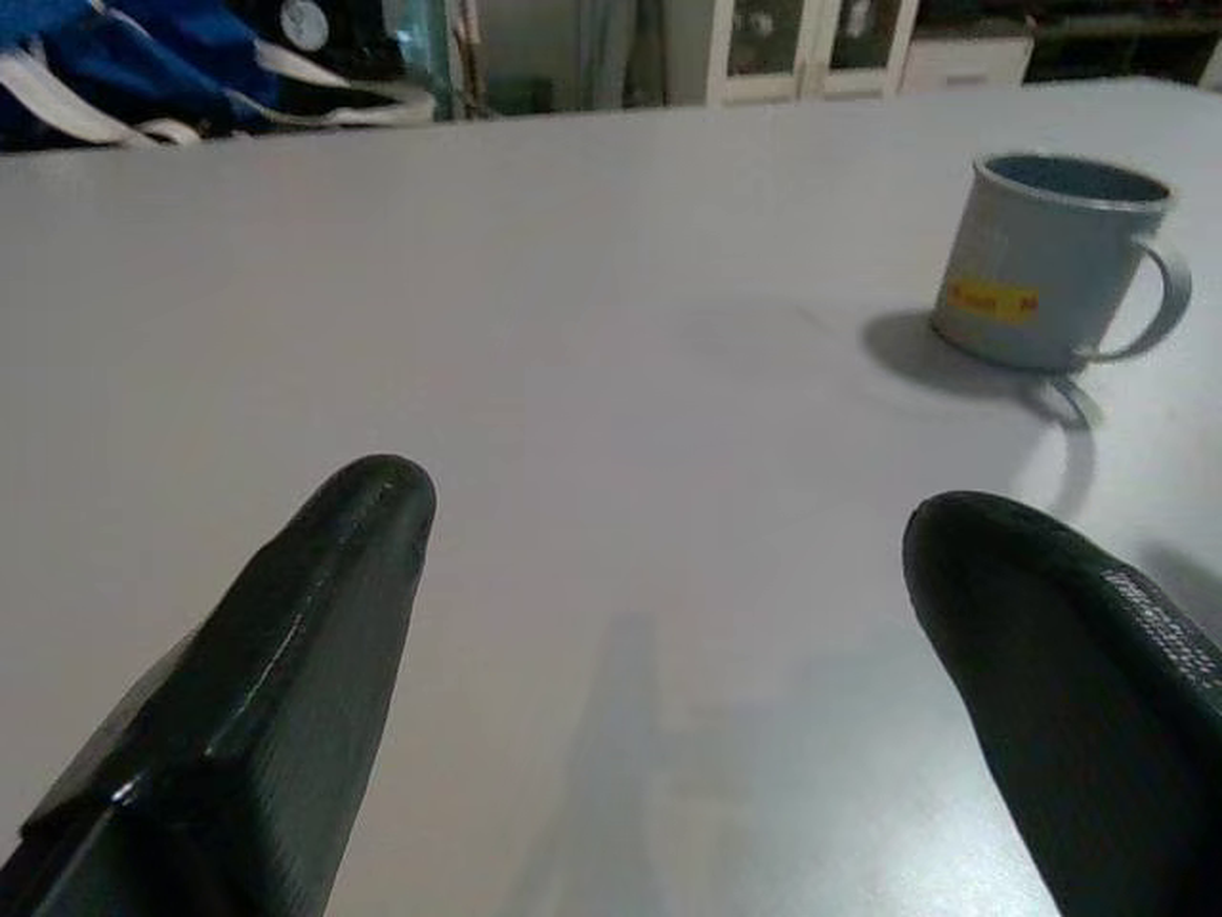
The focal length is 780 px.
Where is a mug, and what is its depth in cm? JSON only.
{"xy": [1039, 260], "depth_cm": 33.1}
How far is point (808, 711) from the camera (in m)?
0.205
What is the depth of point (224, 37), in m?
0.735
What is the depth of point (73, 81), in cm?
65.8
